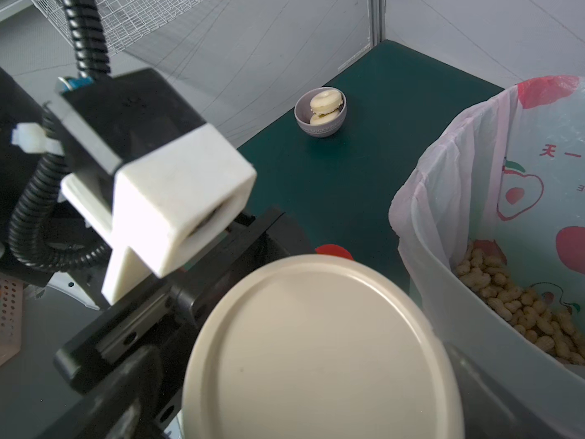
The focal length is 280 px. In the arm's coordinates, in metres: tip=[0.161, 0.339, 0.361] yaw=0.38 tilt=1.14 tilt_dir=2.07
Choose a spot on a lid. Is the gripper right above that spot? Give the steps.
Lid: at (321, 372)
Spot straight below the gripper: (295, 361)
Error right in the image ≈ 0.011 m
Error up in the image ≈ -0.005 m
Image right, in the arm's axes = (cos(yaw), sin(yaw)) = (cos(0.38), sin(0.38)) = (0.929, 0.371)
Image up, in the arm's axes = (-sin(yaw), cos(yaw)) = (-0.371, 0.929)
Move = error right × image right + error up × image up = 0.011 × (0.929, 0.371) + (-0.005) × (-0.371, 0.929) = (0.012, -0.001) m
New position = tip + move = (0.161, 0.339) + (0.012, -0.001) = (0.173, 0.338) m
Length of the move = √(0.012² + (-0.001)²) = 0.012 m
Lined up (within 0.02 m)? 0.012 < 0.02, so yes
